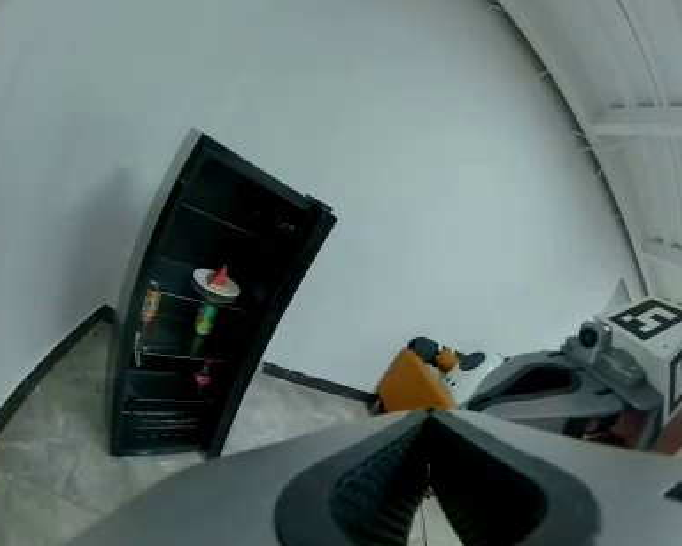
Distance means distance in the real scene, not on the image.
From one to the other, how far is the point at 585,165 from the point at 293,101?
2246 mm

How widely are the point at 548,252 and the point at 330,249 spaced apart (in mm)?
1772

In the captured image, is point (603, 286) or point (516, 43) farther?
point (603, 286)

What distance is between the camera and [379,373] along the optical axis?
6.270 ft

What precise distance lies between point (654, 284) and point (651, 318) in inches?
154.91

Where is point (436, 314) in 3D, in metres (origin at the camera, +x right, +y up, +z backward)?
(0.669, -0.302, -1.803)

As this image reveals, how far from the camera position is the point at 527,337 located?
206.8 cm

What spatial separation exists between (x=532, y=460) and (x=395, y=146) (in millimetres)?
1548

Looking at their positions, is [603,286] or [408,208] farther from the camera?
[603,286]

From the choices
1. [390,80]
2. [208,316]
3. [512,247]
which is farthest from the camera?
[512,247]

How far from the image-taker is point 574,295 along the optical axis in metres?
2.005

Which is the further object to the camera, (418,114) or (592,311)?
(592,311)

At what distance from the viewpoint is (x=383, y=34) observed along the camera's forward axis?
1.150 m

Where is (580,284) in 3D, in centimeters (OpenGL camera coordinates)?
(236.8, -10.4, -197.1)

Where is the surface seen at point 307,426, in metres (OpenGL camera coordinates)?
(-0.233, -0.871, -1.466)

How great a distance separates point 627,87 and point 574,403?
7.358ft

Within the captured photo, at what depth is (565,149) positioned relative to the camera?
1467 millimetres

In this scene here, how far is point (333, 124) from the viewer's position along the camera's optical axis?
131.0 cm

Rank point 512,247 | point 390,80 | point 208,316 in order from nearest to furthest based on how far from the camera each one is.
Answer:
point 208,316 → point 390,80 → point 512,247

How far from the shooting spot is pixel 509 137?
1.415 metres

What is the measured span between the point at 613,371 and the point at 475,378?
159.1 centimetres

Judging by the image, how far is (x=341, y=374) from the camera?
6.111 feet

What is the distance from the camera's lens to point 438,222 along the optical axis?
1.571m
